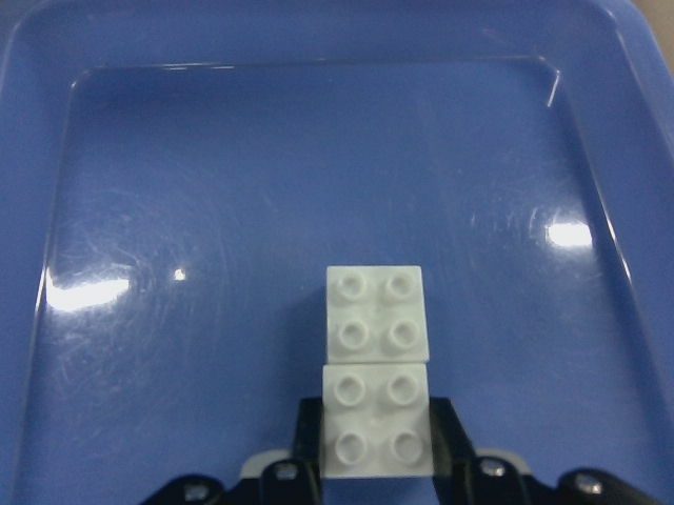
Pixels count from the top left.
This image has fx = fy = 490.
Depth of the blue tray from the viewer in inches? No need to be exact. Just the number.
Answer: 8
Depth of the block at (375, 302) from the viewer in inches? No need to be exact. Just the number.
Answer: 6
